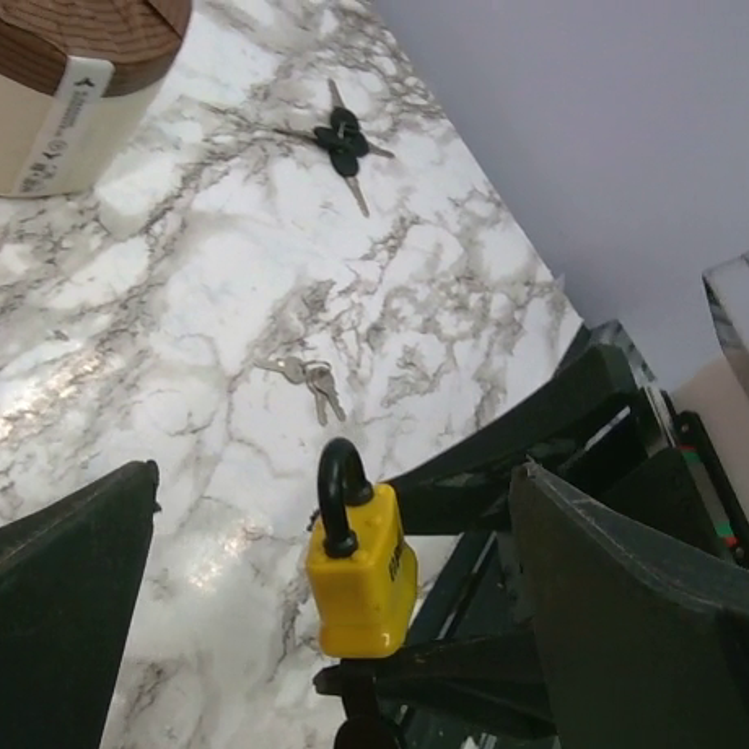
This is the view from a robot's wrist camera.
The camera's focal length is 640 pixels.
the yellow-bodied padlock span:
2.3 inches
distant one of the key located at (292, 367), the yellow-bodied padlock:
the key
